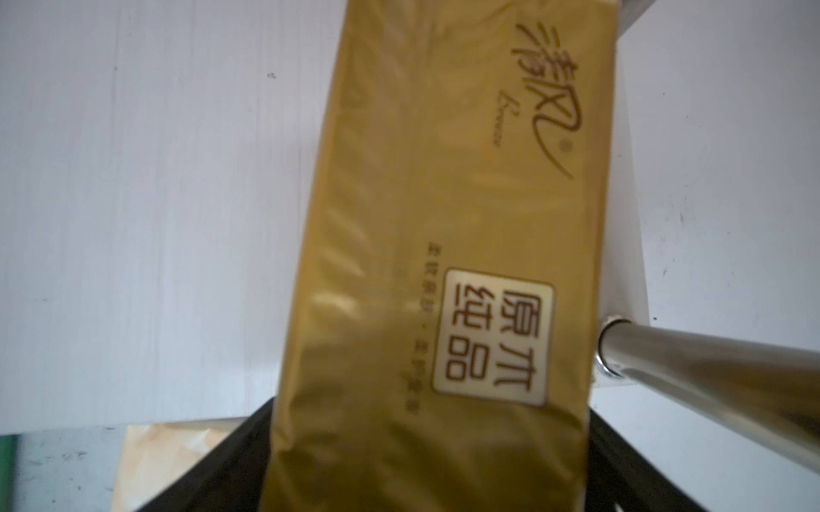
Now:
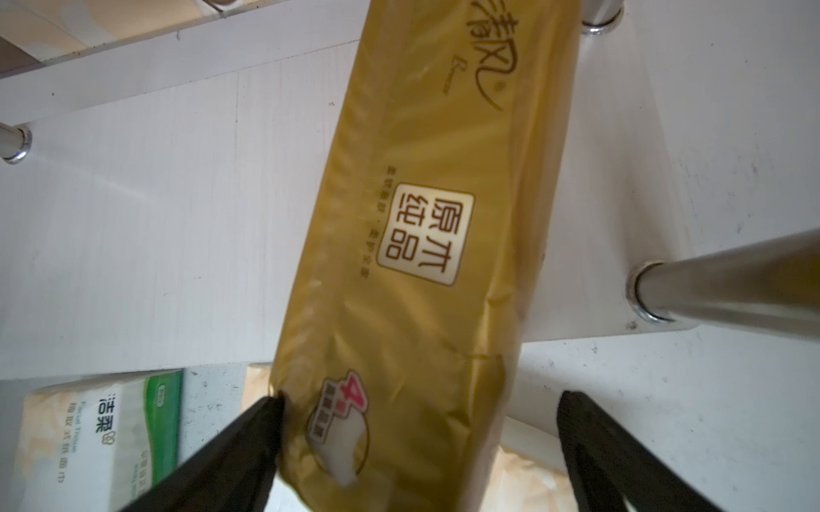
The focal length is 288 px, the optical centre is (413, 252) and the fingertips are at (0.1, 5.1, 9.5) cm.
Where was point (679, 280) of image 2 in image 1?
[651, 351]
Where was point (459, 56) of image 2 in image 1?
[508, 93]
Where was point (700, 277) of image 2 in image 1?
[676, 359]
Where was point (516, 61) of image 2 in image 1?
[580, 117]
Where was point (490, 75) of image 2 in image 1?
[552, 129]
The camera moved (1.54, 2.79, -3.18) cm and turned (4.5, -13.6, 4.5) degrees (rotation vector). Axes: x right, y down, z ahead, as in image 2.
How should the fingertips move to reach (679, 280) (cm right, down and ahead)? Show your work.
Same point in image 1: (651, 351)
Lens distortion: small
Corrected for the turn = (651, 351) rotated by (-4.5, 13.6, -4.5) degrees = (822, 382)
Shift in x = 822 - 679 = 143 px
Pixels from centre = 822 - 413 = 409 px
Depth = (focal length * move right - pixels from centre * move ahead) / shift = (288 * 1.54 - 409 * (-3.18)) / 143 = (443.52 - (-1300.62)) / 143 = 1744.14 / 143 = 12.2 cm
Right of the camera = (x - centre x) * depth / focal length = (679 - 413) * 12.2 / 288 = 11.3 cm
Down from the camera = (y - centre y) * depth / focal length = (280 - 252) * 12.2 / 288 = 1.2 cm
From the fingertips = (right, down, depth) - fingertips = (11.3, 1.2, 12.2) - (0.1, 5.1, 9.5) = (11.2, -3.9, 2.7) cm
Would the fingertips close on that exact spot? no
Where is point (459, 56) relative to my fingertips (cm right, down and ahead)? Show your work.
Same point in image 1: (508, 93)
Lens distortion: small
Corrected for the turn = (508, 93) rotated by (-4.5, 13.6, -4.5) degrees = (572, 96)
Shift in x = 572 - 459 = 113 px
Pixels from centre = 572 - 413 = 159 px
Depth = (focal length * move right - pixels from centre * move ahead) / shift = (288 * 1.54 - 159 * (-3.18)) / 113 = (443.52 - (-505.62)) / 113 = 949.14 / 113 = 8.4 cm
Right of the camera ~ 1.4 cm
Down from the camera ~ -5.4 cm
From the fingertips = (right, down, depth) - fingertips = (1.4, -5.4, 8.4) - (0.1, 5.1, 9.5) = (1.3, -10.5, -1.1) cm
Would the fingertips close on that exact spot? no
